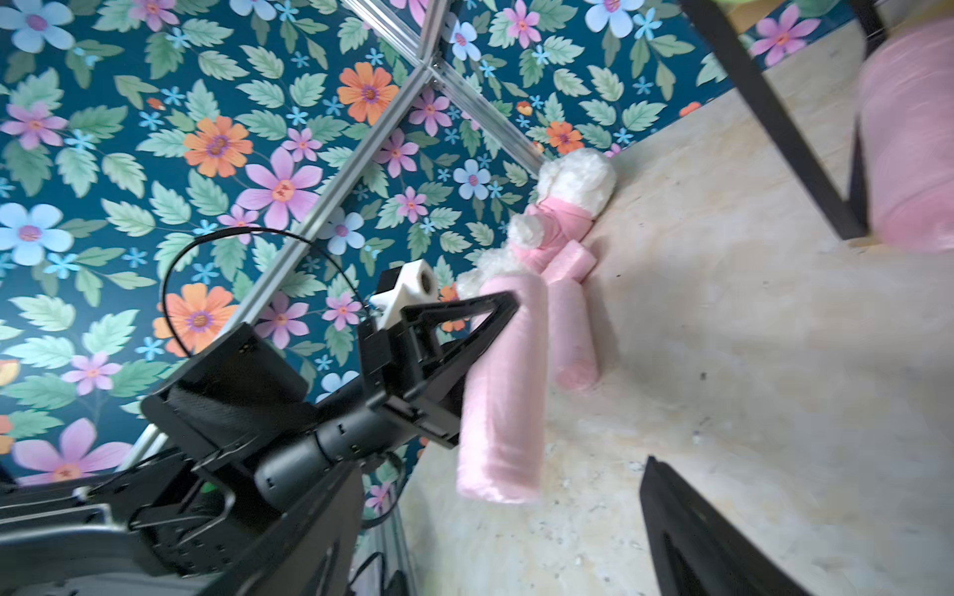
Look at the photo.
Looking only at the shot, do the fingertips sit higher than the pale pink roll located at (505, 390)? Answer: No.
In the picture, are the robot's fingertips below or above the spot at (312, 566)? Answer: The robot's fingertips appear above the spot at (312, 566) in the picture.
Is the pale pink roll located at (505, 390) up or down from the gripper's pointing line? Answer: In gripper coordinates, the vertical direction toward the pale pink roll located at (505, 390) is down.
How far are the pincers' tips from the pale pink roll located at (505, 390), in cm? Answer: The fingertips are 9.0 centimetres from the pale pink roll located at (505, 390).
